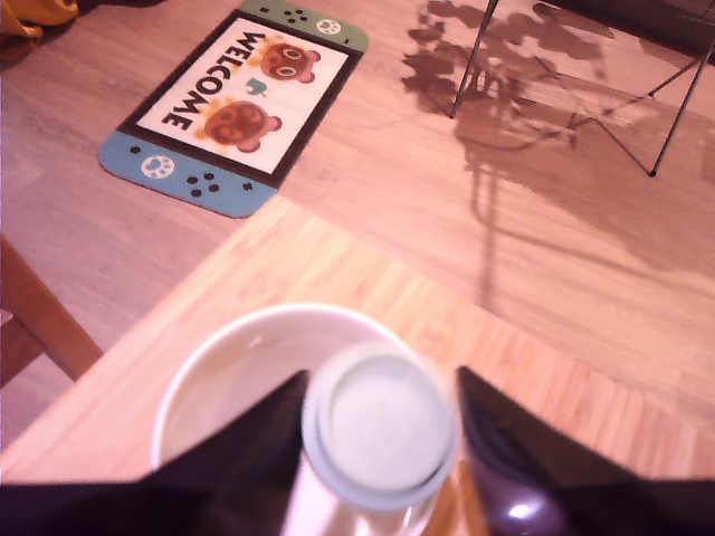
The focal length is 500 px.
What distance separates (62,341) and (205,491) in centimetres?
38.9

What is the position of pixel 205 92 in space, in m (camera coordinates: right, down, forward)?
(-0.425, -0.493, 1.381)

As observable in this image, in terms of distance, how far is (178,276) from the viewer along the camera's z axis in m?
1.078

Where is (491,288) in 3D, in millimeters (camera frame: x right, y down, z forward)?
(301, 37, 1167)

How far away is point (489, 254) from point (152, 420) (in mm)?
1090

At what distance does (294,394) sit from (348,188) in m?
1.185

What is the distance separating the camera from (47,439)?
20.4cm

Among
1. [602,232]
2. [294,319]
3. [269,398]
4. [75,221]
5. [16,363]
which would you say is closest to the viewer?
[269,398]

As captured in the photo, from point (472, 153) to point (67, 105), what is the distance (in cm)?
106.9

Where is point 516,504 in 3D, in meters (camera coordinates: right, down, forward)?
(0.027, 0.040, 0.087)

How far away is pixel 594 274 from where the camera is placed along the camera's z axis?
4.035ft

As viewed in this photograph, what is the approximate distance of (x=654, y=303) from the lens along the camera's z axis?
120.6cm

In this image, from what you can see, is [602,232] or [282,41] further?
[282,41]

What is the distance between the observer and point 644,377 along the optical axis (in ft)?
3.588

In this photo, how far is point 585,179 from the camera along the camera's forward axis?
1410 millimetres

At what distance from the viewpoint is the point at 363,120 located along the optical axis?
141.8cm

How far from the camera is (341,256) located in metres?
0.272

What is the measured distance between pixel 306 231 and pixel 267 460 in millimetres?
194

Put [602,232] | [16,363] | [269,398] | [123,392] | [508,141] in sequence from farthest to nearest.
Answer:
[508,141], [602,232], [16,363], [123,392], [269,398]

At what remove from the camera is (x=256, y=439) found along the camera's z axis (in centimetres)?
9.1

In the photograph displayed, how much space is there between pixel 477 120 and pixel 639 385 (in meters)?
0.839

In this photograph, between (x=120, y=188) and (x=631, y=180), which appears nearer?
(x=120, y=188)

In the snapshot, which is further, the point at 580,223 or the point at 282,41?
the point at 282,41
